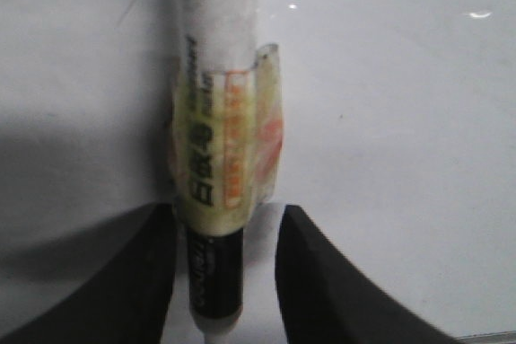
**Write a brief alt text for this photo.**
Pen-like object near black gripper fingers

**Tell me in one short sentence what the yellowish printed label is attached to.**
The label is wrapped around a slim white and black pen-like object.

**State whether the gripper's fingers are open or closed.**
Open

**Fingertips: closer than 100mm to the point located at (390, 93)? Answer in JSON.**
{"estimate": true}

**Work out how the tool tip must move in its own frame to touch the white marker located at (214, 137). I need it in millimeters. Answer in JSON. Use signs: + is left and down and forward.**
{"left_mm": 3, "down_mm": -36, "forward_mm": -16}

